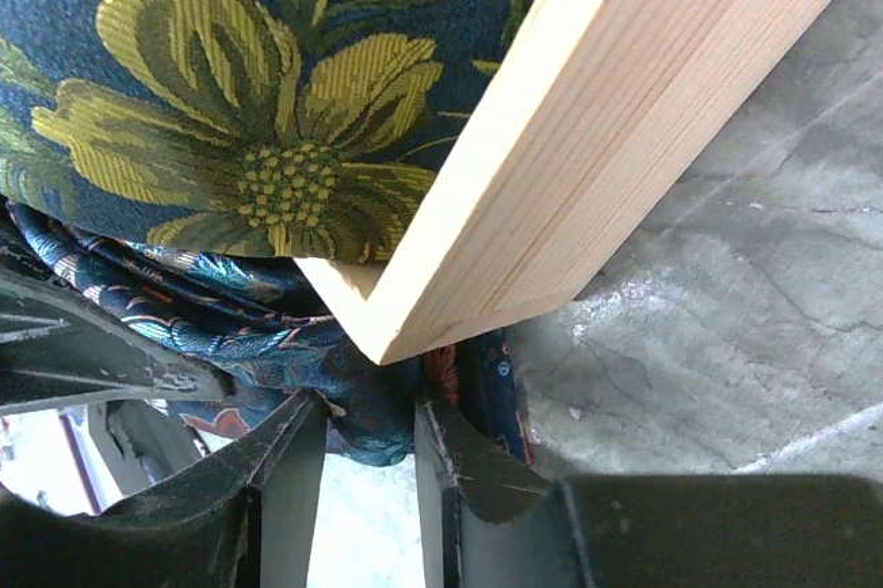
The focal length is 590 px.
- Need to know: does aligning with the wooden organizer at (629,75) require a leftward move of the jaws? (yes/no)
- No
